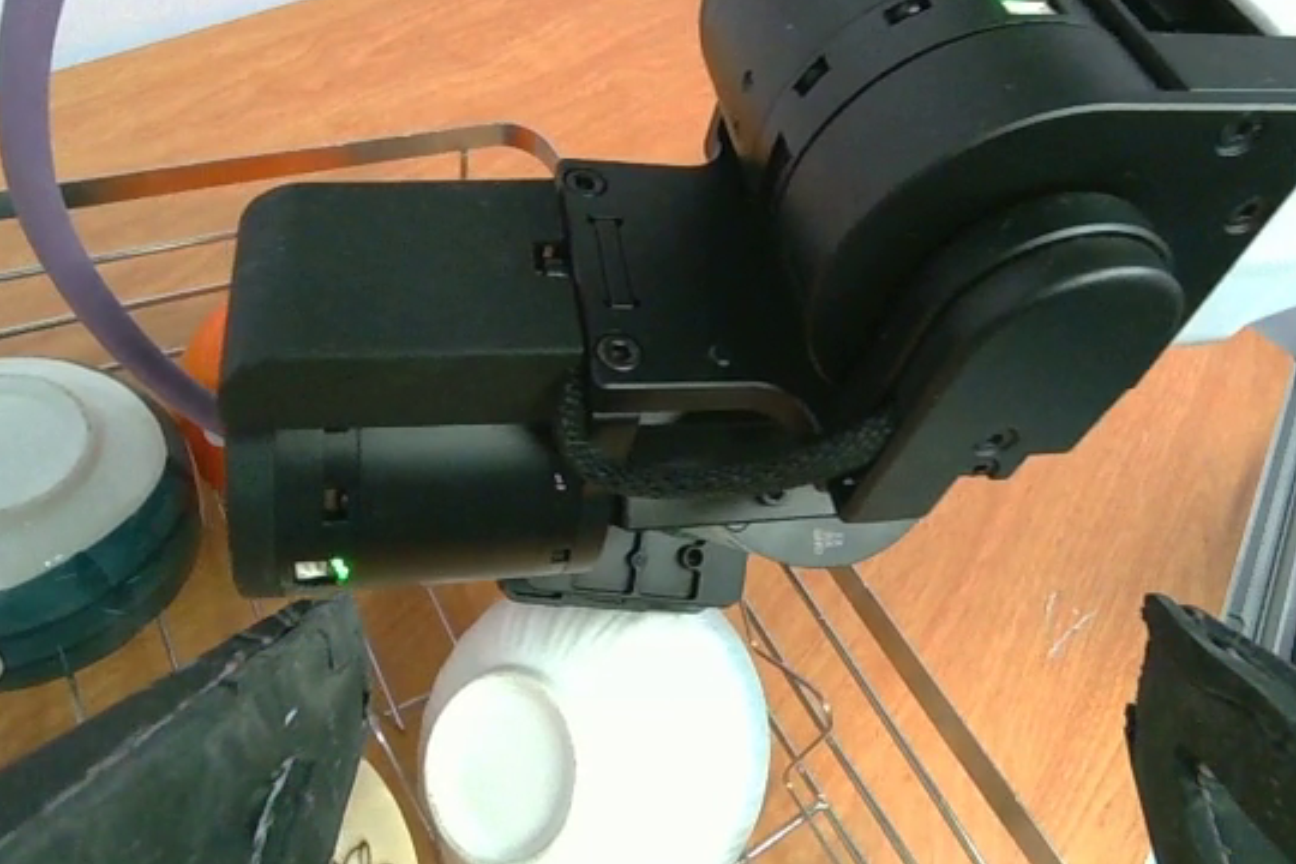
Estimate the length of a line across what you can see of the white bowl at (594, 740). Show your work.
Actual size ~ 10.4 cm
Edges: (423, 754), (769, 754)
Size in pixels = 769 - 423 = 346 px
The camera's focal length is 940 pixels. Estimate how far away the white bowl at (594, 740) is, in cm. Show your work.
Depth = focal length * actual size / size in pixels = 940 * 10.4 / 346 = 28.3 cm
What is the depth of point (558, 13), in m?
0.722
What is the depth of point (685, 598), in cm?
27.0
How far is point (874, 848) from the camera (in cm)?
39.0
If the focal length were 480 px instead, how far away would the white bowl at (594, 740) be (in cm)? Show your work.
Depth = focal length * actual size / size in pixels = 480 * 10.4 / 346 = 14.4 cm
